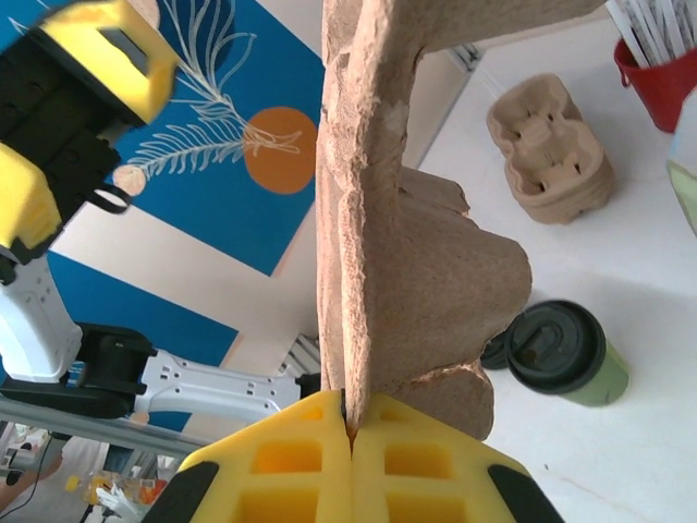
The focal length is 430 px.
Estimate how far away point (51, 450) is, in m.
0.85
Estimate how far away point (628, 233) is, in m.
0.49
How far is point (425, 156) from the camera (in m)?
0.89
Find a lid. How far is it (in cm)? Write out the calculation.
Location: (555, 340)
Opposite edges: (555, 301), (555, 392)
Apparent size = 392 - 301 = 91 px
Physical size ~ 8.2 cm
Depth = focal length * physical size / apparent size = 430 * 8.2 / 91 = 38.7 cm
